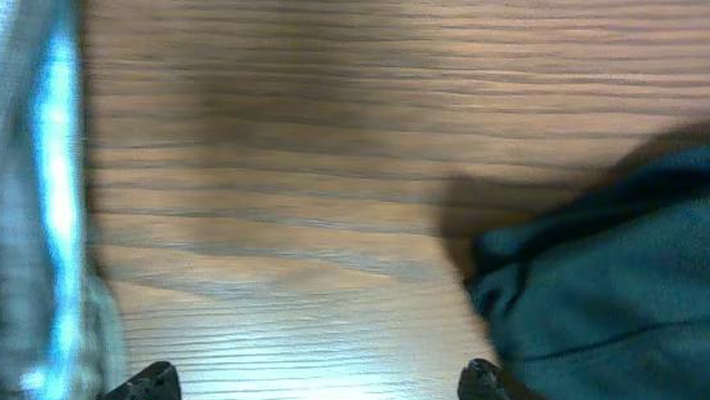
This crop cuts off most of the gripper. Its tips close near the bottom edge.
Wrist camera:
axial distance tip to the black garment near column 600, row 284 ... 9.8 centimetres
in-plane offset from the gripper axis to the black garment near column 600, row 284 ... right by 13.4 centimetres, down by 3.7 centimetres
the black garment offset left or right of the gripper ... right by 13.4 centimetres
